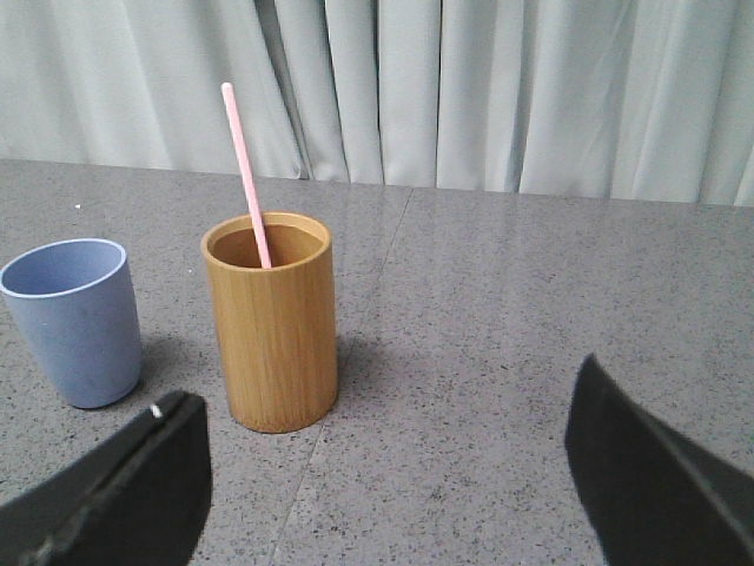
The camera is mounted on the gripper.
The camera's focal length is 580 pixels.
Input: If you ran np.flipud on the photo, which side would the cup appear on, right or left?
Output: Left
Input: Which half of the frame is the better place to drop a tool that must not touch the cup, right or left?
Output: Right
